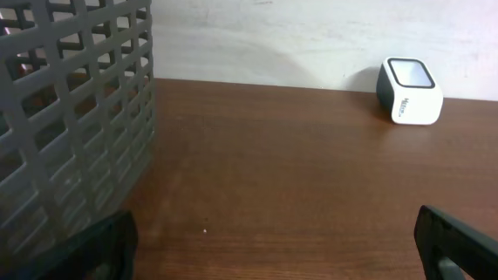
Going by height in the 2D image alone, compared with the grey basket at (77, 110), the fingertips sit lower.
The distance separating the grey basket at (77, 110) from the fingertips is 180mm.
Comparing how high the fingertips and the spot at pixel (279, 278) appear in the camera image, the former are higher.
